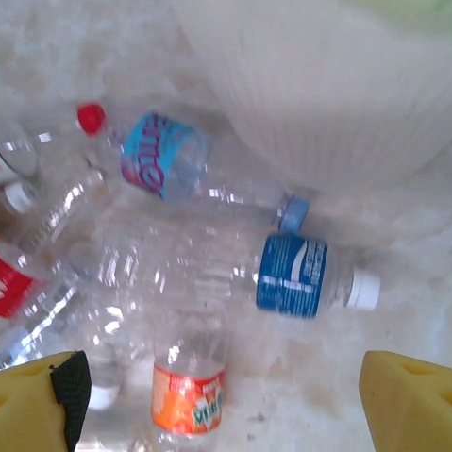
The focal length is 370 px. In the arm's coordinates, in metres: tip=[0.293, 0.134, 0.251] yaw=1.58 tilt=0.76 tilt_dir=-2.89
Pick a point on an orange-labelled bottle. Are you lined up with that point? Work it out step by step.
Orange-labelled bottle: at (188, 395)
Spot straight below the gripper: (284, 347)
Gap right in the picture ~ -0.067 m
Gap up in the picture ~ -0.032 m
Picture right, in the arm's axes = (cos(yaw), sin(yaw)) = (cos(1.58), sin(1.58)) = (-0.009, 1.000)
Picture up, in the arm's axes = (-sin(yaw), cos(yaw)) = (-1.000, -0.009)
Move = gap right * picture right + gap up * picture up = -0.067 * (-0.009, 1.000) + (-0.032) * (-1.000, -0.009) = (0.033, -0.067) m
Goal = tip + move = (0.293, 0.134) + (0.033, -0.067) = (0.326, 0.067) m
Distance to move = sqrt(0.033**2 + (-0.067)**2) = 0.075 m
Lined up (within 0.02 m)? 0.075 >= 0.02, so no
